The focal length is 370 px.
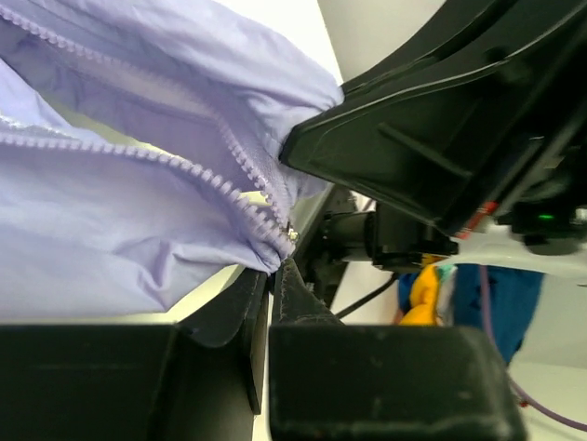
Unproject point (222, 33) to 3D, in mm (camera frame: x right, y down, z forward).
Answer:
(-22, -59, 114)

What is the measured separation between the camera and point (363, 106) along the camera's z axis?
117 millimetres

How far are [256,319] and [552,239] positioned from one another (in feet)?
0.81

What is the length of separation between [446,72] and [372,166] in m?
0.04

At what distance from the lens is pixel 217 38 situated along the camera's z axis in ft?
0.37

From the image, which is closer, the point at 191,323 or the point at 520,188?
the point at 191,323

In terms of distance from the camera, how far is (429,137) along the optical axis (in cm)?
14.1

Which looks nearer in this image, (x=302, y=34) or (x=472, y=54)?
(x=472, y=54)

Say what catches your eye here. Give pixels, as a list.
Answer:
- small metal slider (292, 234)

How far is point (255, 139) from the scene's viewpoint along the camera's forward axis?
12.6 centimetres

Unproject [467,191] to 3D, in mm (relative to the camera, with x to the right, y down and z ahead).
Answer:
(72, -12, 151)

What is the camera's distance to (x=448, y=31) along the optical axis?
0.14 m

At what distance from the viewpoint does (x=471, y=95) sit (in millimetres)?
141

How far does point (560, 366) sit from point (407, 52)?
982 millimetres

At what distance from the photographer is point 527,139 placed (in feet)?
0.47

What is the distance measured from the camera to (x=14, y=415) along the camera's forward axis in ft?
0.10

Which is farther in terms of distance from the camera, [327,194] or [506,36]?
[327,194]

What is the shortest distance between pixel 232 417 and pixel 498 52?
0.14 m
